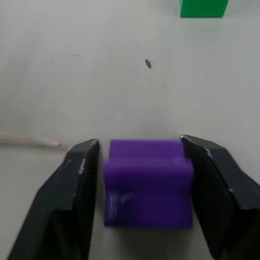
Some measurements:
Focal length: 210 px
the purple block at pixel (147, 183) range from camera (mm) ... 76
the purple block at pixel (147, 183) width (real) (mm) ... 31
